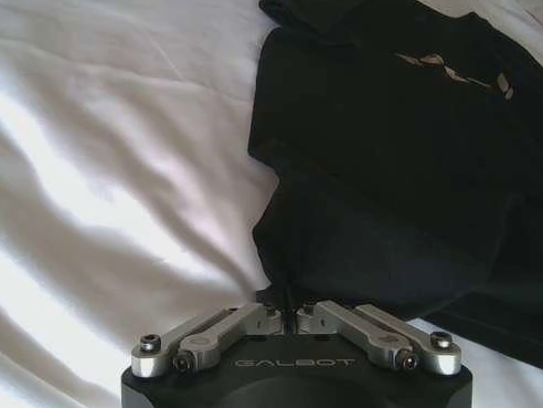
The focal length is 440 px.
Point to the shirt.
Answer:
(422, 158)

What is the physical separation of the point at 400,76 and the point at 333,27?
83mm

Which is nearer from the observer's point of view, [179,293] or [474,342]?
[179,293]

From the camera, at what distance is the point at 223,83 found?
12.33 inches

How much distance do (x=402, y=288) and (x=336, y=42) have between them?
0.271m

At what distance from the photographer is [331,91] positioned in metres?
0.355

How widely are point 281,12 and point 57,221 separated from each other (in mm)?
299

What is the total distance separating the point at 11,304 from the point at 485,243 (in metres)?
0.253

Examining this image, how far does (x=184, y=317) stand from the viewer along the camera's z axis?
0.189 meters

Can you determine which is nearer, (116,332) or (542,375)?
(116,332)

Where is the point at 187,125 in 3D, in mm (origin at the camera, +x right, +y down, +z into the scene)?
(-53, -49, 271)

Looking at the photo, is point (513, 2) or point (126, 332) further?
point (513, 2)

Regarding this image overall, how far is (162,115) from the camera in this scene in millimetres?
270

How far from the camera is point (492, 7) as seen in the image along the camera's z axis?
0.899m

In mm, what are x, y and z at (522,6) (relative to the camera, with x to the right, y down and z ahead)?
(637, -502, 1108)

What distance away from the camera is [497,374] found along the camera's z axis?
8.88 inches

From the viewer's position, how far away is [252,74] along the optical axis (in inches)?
13.17

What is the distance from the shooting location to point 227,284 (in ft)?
0.676
